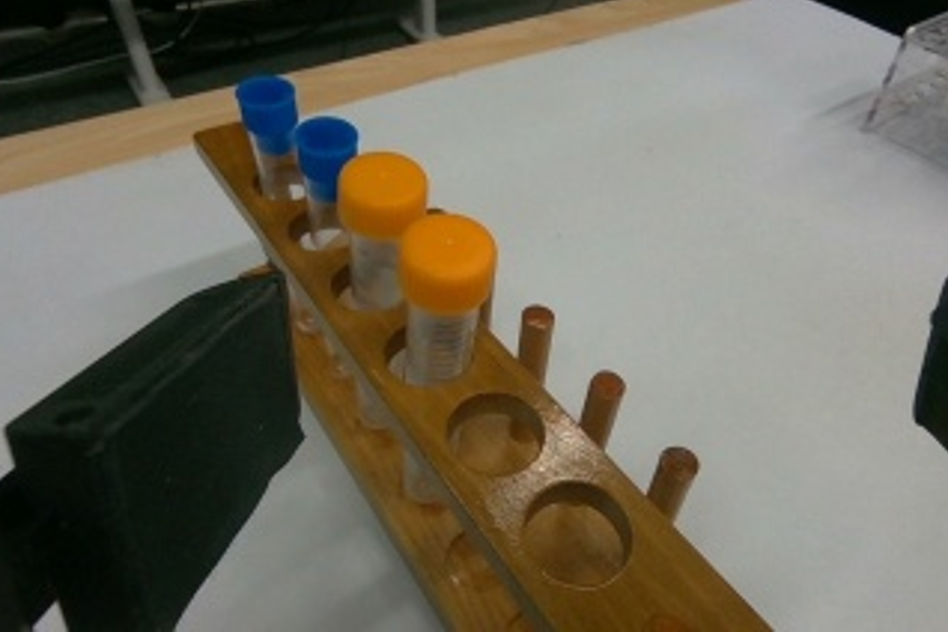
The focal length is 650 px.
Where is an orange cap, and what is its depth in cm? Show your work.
Pixel: (445, 242)
Edges: (448, 216), (448, 311)
Apparent span = 311 − 216 = 95 px
Physical span ≈ 2.1 cm
Distance = focal length × physical span / apparent span = 650 × 2.1 / 95 = 14.4 cm
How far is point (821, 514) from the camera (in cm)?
23.7
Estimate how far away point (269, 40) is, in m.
1.82
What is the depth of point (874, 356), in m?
0.30
